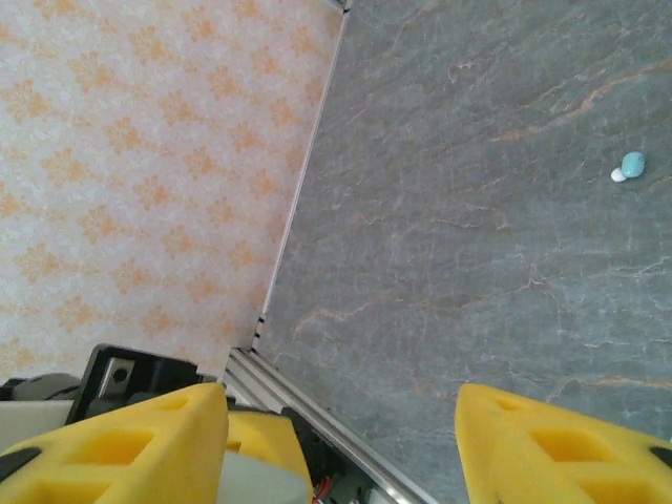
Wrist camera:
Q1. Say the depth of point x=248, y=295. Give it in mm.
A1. 816mm

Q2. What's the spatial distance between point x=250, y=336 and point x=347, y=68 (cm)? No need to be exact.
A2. 54cm

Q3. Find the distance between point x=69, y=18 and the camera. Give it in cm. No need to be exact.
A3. 56cm

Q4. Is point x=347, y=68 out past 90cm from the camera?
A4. No

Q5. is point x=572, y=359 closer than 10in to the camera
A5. No

